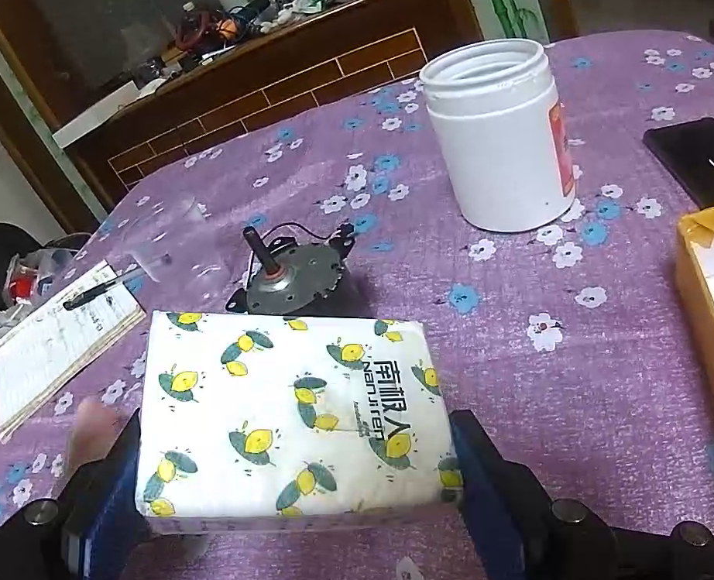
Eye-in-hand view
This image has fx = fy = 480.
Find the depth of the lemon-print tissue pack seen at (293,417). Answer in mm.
Looks like 96 millimeters.
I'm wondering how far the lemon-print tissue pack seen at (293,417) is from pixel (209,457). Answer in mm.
Roughly 19 millimeters in a straight line.
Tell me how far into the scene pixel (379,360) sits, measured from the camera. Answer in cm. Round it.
11 centimeters.
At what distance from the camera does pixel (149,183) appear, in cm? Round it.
It's roughly 68 centimeters from the lens.
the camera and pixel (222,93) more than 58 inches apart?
Nope.
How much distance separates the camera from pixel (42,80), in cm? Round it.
Roughly 114 centimeters.
